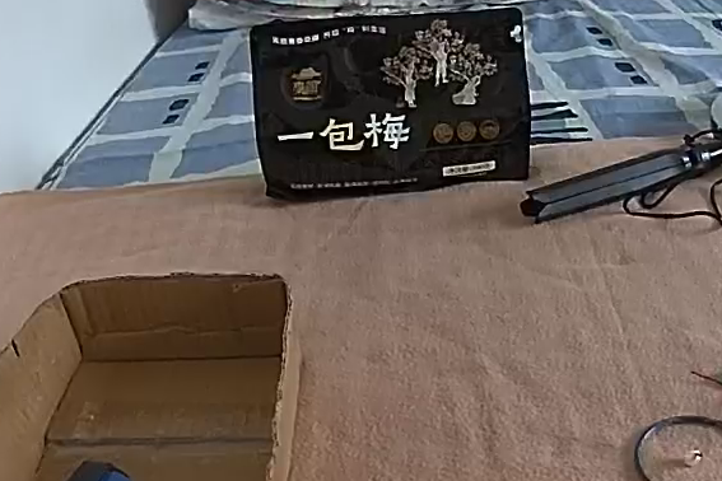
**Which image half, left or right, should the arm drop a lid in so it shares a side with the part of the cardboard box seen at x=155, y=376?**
left

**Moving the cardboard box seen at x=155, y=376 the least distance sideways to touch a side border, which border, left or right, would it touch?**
left

